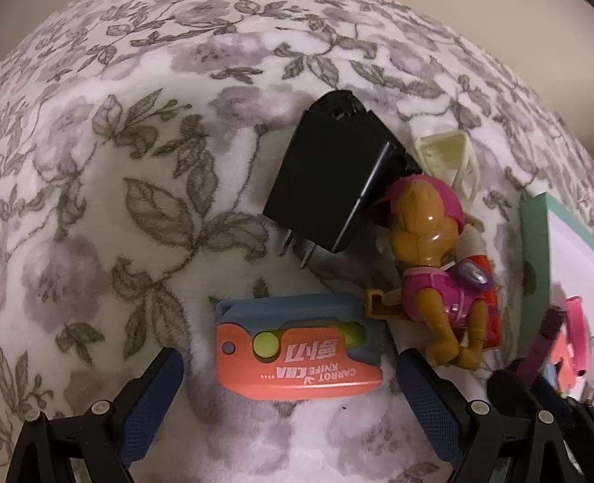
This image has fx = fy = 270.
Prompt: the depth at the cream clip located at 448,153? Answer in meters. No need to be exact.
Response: 0.11 meters.

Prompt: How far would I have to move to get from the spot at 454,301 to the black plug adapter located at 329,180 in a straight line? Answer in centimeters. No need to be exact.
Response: 7 centimeters.

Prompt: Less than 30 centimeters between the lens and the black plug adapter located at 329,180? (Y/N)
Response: Y.

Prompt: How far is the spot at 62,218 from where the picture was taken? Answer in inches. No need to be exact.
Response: 5 inches.

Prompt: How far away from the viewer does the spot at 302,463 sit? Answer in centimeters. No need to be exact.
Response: 10 centimeters.

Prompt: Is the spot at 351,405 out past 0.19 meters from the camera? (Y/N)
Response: N.

